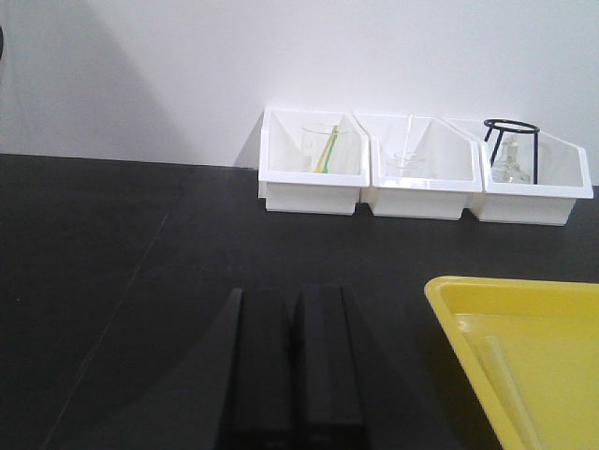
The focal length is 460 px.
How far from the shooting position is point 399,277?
0.524 m

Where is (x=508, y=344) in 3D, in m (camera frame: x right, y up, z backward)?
(0.198, -0.126, -0.423)

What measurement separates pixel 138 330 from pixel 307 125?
1.715ft

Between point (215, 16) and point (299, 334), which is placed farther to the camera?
point (215, 16)

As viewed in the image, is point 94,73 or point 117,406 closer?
point 117,406

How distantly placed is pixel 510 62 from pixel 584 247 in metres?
0.359

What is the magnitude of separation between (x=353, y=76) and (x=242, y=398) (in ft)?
2.592

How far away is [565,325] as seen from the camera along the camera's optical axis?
0.454 metres

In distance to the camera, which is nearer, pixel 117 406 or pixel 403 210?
pixel 117 406

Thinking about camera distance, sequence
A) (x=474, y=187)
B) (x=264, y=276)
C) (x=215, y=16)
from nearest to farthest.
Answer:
1. (x=264, y=276)
2. (x=474, y=187)
3. (x=215, y=16)

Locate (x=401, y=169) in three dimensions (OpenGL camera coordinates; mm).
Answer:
(208, 67, -855)

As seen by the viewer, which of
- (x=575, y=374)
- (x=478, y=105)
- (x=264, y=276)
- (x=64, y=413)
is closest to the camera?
(x=64, y=413)

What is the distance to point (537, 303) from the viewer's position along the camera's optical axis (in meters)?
0.459

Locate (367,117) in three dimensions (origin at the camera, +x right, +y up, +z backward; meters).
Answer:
(0.140, 0.158, -0.835)

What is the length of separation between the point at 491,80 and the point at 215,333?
0.859m

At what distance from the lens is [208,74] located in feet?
2.649

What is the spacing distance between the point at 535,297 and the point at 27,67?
32.69 inches

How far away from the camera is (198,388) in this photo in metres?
0.075

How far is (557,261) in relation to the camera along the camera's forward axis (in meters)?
0.588

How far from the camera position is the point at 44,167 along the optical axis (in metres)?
0.795

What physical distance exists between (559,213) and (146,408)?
74.4cm

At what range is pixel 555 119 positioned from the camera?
0.857 m

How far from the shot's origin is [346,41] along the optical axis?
79.4 cm
